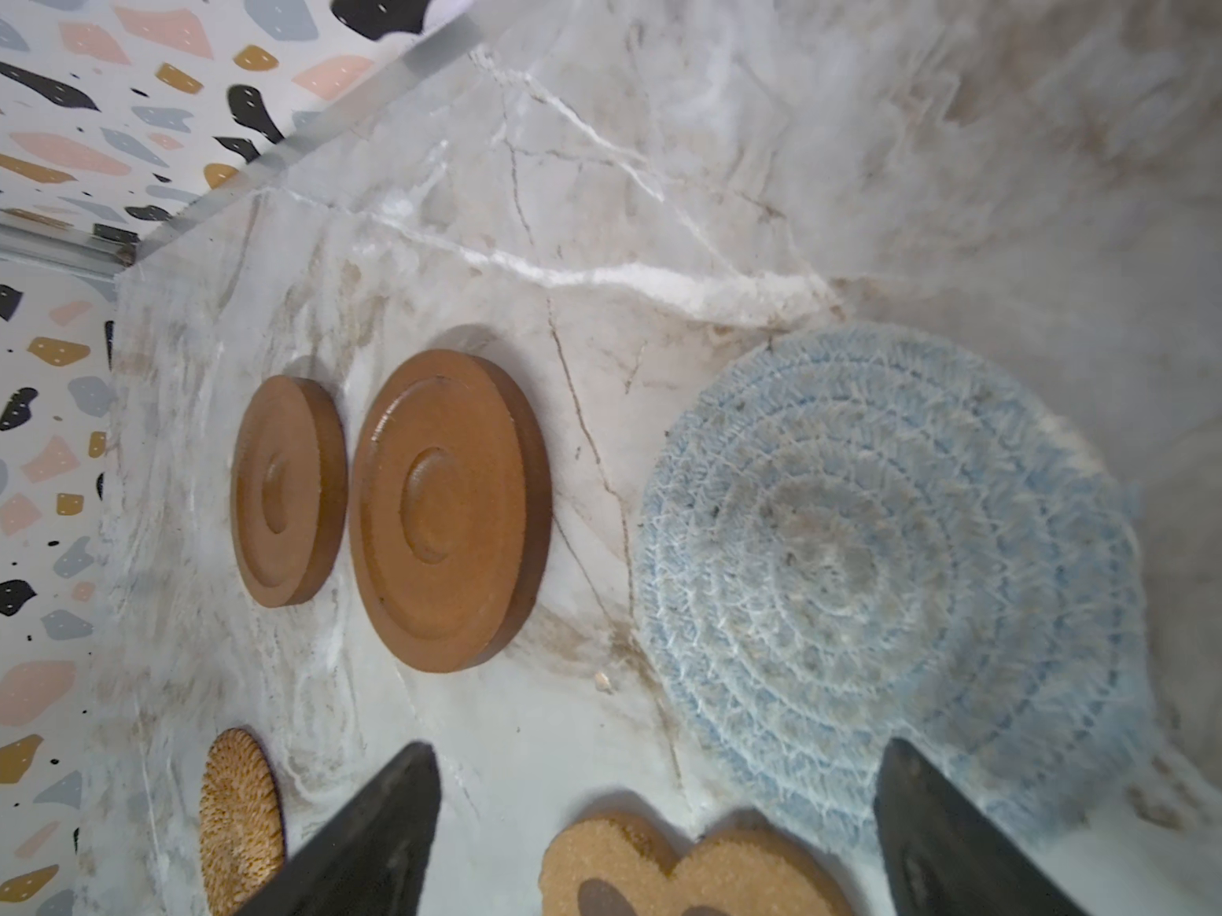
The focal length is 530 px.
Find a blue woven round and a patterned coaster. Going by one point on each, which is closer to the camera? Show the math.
Blue woven round: pixel (885, 564), depth ≈ 10.9 cm
Patterned coaster: pixel (241, 800), depth ≈ 28.4 cm
Compare the depths: 10.9 < 28.4
Answer: blue woven round
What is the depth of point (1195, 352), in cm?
8.9
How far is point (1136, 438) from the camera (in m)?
0.093
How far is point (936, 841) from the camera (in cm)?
7.6
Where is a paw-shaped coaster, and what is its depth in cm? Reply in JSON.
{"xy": [744, 892], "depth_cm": 12.3}
